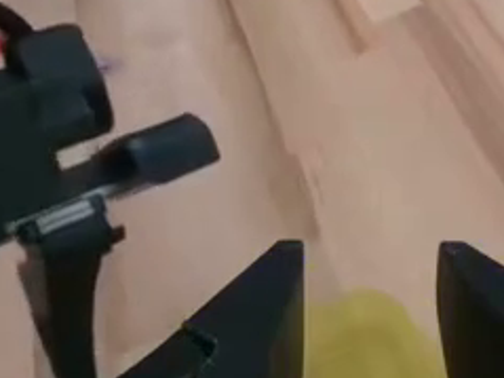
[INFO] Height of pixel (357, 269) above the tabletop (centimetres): 0.0
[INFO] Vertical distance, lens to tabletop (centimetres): 34.0
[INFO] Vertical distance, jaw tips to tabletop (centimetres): 24.4
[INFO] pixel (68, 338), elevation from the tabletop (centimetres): 14.2
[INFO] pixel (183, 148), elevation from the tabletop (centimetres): 16.5
